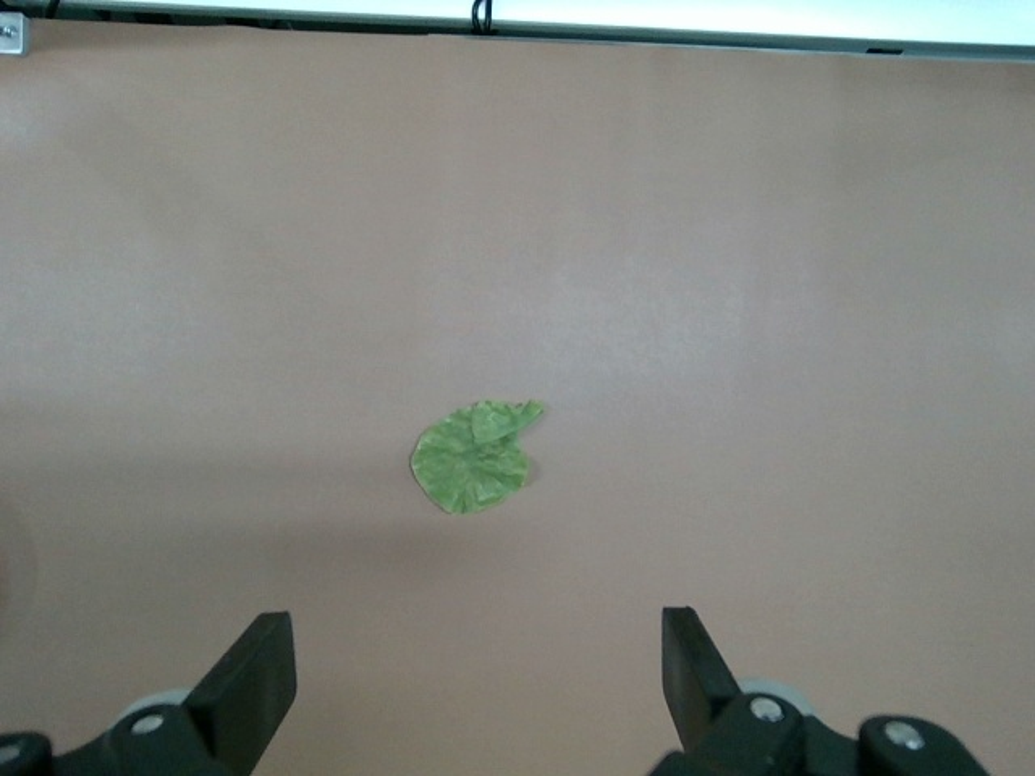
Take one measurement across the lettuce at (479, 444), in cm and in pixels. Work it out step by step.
Physical size ≈ 10.2 cm
Endpoints: (461, 407), (506, 497)
Apparent size = √((506 − 461)² + (497 − 407)²) = 101 px
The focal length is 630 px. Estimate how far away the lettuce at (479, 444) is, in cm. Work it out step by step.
Depth = focal length × physical size / apparent size = 630 × 10.2 / 101 = 63.6 cm
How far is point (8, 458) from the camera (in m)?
0.633
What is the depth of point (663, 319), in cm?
63.8
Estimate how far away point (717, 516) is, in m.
0.640
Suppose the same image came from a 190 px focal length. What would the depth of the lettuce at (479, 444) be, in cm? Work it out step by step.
Depth = focal length × physical size / apparent size = 190 × 10.2 / 101 = 19.2 cm
